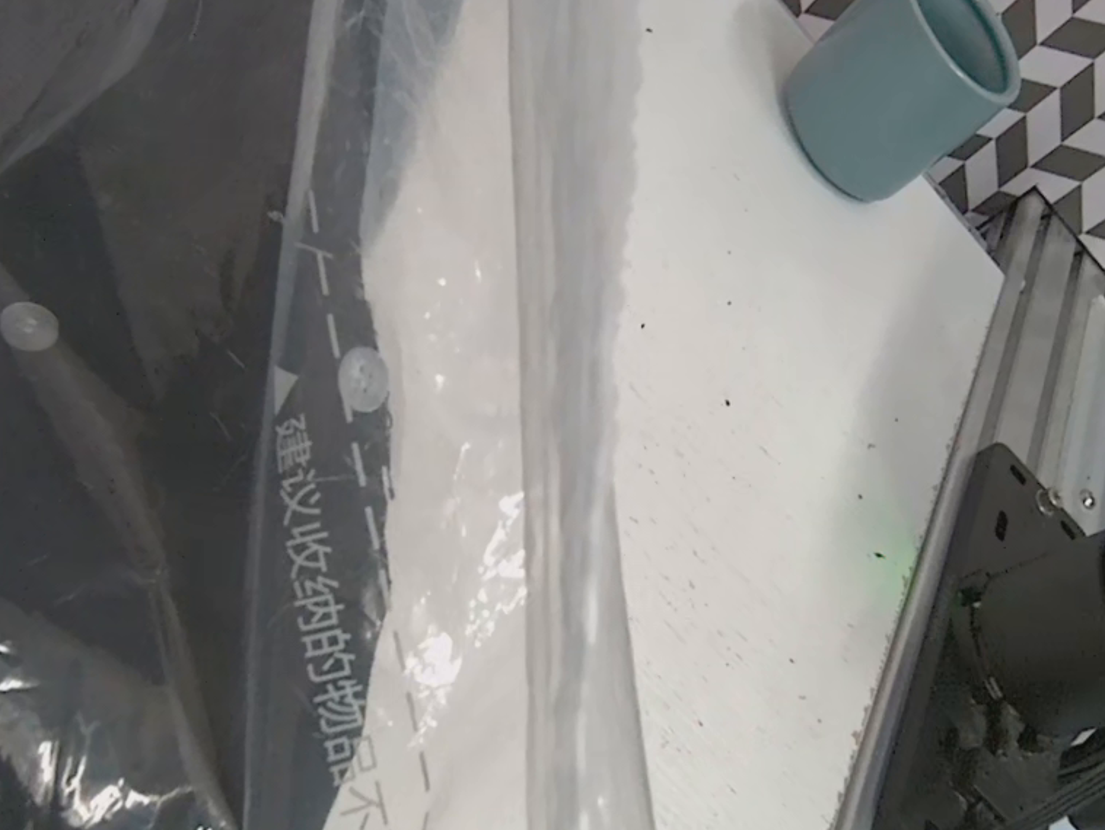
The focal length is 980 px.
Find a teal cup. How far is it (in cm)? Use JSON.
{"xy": [892, 80], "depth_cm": 41.5}
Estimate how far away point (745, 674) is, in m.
0.327
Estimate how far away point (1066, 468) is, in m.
0.472
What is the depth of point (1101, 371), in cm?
52.7
